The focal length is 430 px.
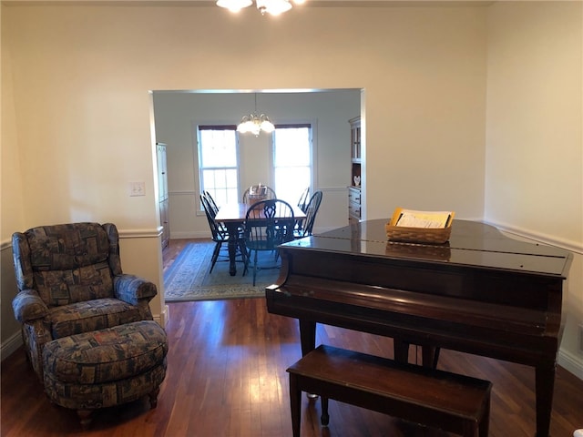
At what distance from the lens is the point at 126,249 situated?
347 centimetres

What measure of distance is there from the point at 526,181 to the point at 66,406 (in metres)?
3.16

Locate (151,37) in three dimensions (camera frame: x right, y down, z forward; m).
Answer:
(-1.07, -1.38, 3.31)

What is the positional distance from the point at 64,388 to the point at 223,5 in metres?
2.06

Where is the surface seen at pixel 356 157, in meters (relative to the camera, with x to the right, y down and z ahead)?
(1.04, -0.99, 6.96)

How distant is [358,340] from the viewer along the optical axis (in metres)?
3.26

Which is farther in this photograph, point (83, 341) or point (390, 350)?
point (390, 350)

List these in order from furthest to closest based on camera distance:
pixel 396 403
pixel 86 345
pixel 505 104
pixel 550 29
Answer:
pixel 505 104, pixel 550 29, pixel 86 345, pixel 396 403

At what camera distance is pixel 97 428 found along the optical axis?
2.24 metres

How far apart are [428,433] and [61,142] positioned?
10.4 feet

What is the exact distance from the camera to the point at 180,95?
7215mm

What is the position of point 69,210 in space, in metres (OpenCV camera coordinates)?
(-1.74, -0.06, 3.40)

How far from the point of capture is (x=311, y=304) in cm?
205

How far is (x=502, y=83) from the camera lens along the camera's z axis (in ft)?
10.8

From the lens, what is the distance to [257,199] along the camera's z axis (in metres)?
6.24

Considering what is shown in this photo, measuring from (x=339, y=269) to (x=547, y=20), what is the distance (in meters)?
2.14

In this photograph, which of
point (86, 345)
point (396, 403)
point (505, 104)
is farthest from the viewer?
point (505, 104)

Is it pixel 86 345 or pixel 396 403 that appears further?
pixel 86 345

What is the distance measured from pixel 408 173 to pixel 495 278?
79.4 inches

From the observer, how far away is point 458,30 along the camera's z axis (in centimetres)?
345

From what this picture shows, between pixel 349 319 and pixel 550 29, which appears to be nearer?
pixel 349 319

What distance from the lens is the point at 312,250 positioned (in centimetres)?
213

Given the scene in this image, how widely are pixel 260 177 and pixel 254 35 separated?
4.24 meters
